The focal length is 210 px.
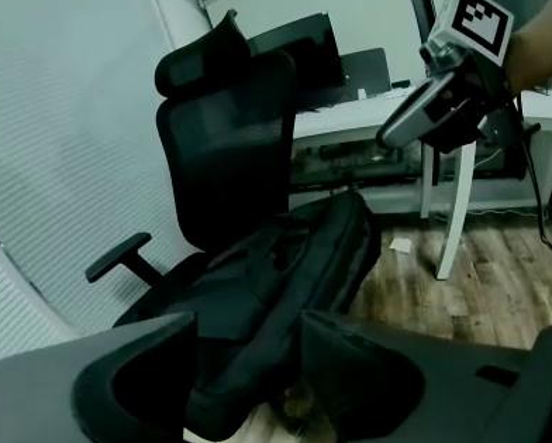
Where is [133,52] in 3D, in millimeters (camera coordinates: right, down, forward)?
(-714, -869, 759)

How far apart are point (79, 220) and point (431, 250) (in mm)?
1727

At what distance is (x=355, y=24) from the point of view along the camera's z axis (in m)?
1.03

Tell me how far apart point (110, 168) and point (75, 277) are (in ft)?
1.52

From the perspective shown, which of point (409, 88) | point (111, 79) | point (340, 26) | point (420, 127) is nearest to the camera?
point (420, 127)

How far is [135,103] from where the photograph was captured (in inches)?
32.26

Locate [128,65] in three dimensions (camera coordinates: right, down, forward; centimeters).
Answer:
(-71.3, -77.6, 75.1)

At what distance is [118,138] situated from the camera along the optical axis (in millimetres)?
754

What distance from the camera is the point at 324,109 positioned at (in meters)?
1.10

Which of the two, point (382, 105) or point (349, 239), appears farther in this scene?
point (382, 105)

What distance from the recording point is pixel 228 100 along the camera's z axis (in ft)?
1.70

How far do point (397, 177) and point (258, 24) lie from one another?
1.66 meters

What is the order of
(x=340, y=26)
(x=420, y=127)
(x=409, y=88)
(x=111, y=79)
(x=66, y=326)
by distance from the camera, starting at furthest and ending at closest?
(x=340, y=26), (x=409, y=88), (x=111, y=79), (x=66, y=326), (x=420, y=127)

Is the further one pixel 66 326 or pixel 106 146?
pixel 106 146

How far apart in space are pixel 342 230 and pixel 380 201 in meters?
1.58

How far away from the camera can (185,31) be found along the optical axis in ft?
3.56

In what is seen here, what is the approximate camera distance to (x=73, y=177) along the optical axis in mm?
580

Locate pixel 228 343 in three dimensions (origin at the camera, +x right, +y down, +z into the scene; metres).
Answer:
(-0.037, 0.101, 0.161)

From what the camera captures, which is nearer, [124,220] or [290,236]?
[290,236]

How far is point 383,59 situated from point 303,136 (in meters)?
0.78

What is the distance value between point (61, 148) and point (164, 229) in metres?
0.60

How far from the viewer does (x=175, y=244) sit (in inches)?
41.90

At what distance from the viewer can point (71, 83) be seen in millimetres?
514
